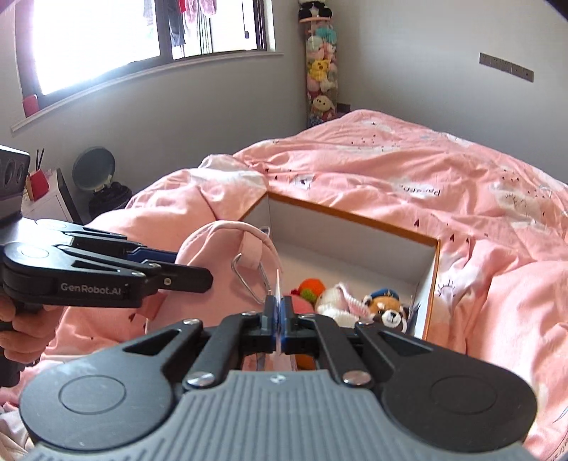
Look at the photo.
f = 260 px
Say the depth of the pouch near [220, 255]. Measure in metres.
I'd say 0.197 m.
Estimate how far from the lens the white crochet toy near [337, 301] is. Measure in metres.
Close to 0.344 m.
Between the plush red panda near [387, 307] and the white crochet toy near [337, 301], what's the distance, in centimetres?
Estimated: 6.8 cm.
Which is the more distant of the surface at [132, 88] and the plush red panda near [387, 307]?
The surface at [132, 88] lies farther out.
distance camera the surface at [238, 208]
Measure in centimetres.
Close to 52.1 cm.
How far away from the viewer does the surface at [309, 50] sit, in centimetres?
The depth is 179.0 cm.
